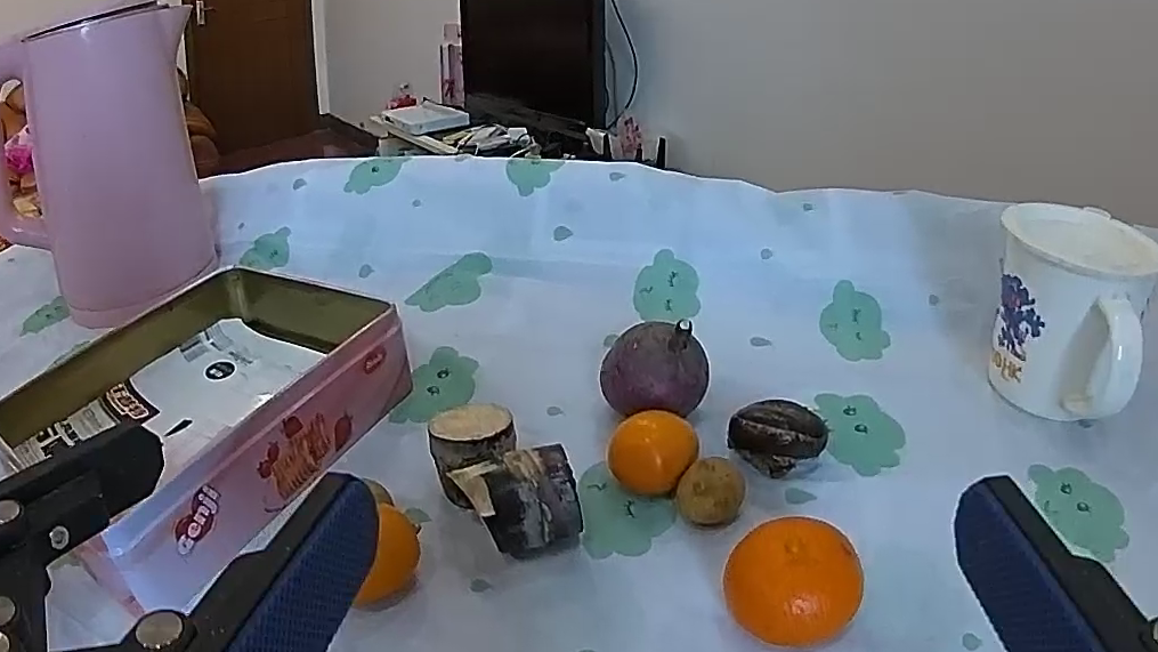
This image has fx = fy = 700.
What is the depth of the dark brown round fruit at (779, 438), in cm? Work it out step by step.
Physical size ≈ 3.2 cm
Edge pixels: (759, 402), (795, 466)
Size in pixels = √((795 − 759)² + (466 − 402)²) = 73 px
Distance from the camera = focal length × physical size ÷ size in pixels = 700 × 3.2 ÷ 73 = 30.7 cm
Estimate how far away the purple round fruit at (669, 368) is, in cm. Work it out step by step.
Physical size ≈ 5.0 cm
Edge pixels: (600, 368), (709, 368)
Size in pixels = 709 − 600 = 109 px
Distance from the camera = focal length × physical size ÷ size in pixels = 700 × 5.0 ÷ 109 = 32.1 cm
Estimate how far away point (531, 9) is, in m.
1.963
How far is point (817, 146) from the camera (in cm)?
153.3
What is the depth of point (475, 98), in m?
2.315
